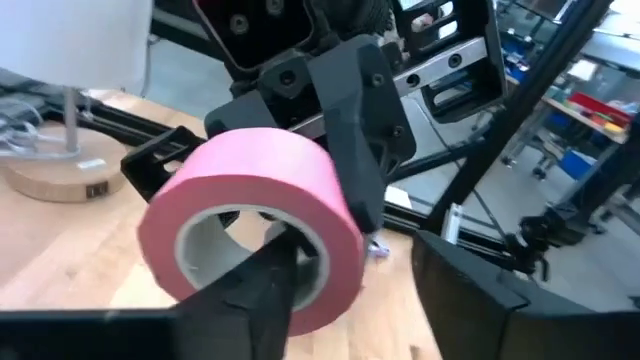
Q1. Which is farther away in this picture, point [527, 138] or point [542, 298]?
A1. point [527, 138]

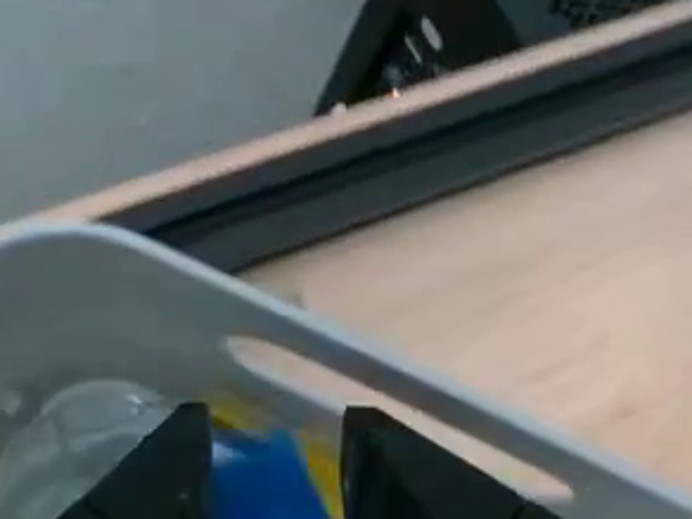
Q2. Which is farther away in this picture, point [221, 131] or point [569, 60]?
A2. point [221, 131]

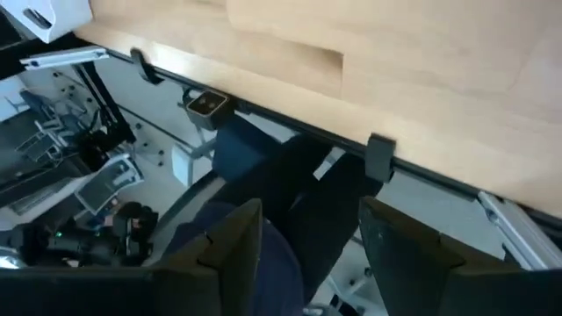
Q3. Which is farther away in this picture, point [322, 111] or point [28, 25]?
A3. point [28, 25]

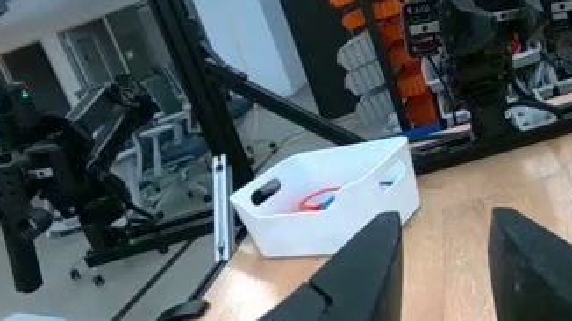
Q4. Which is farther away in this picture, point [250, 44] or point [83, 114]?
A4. point [250, 44]

